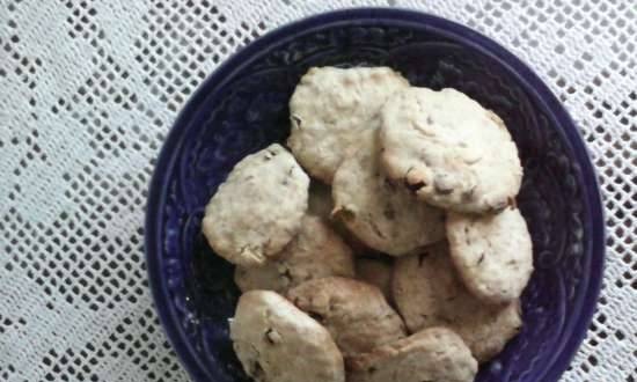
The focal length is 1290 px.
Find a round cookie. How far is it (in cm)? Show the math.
Pixel: (449, 151)
Edge pixels: (382, 108), (517, 193)
Apparent size = sqrt((517 - 382)**2 + (193 - 108)**2) = 160 px
True size ~ 6.3 cm
Depth = focal length * true size / apparent size = 1290 * 6.3 / 160 = 50.8 cm
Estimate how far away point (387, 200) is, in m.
0.52
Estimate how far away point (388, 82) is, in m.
0.54
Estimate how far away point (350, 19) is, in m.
0.53
